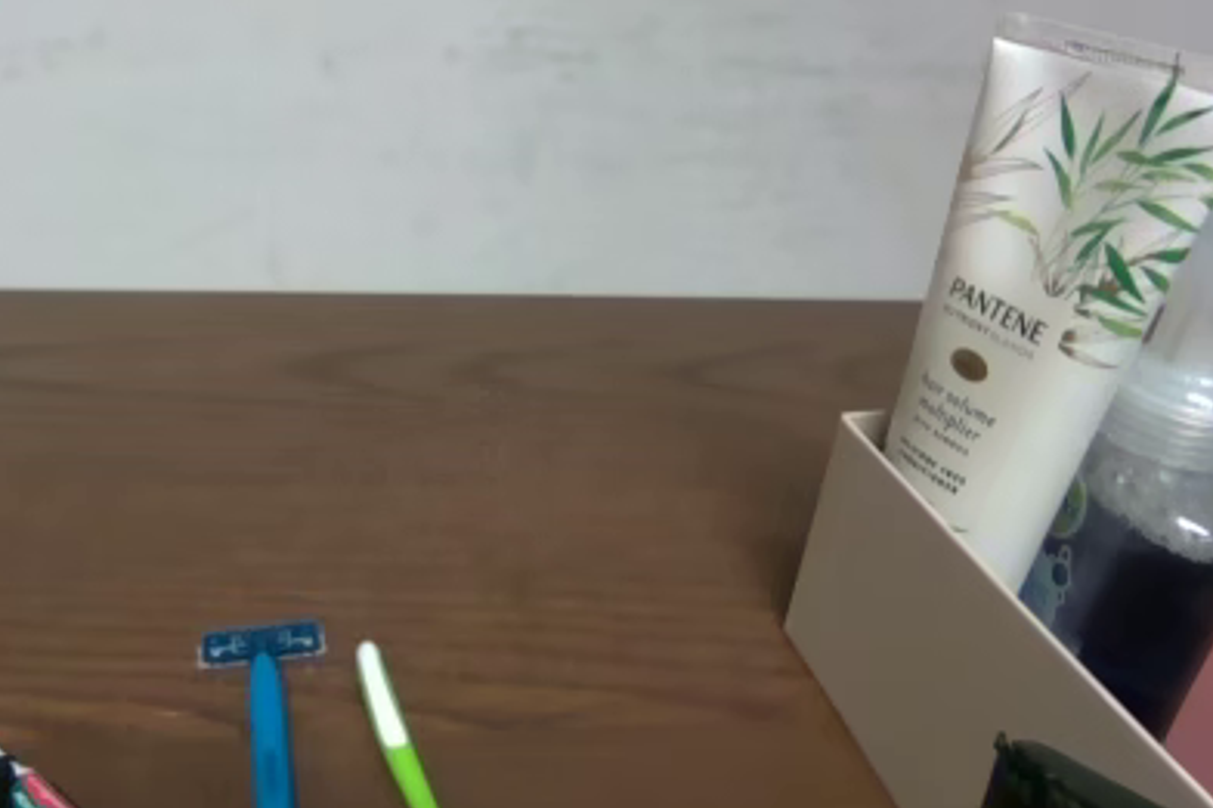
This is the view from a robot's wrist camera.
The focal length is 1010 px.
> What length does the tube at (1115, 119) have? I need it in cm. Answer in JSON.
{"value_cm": 12}
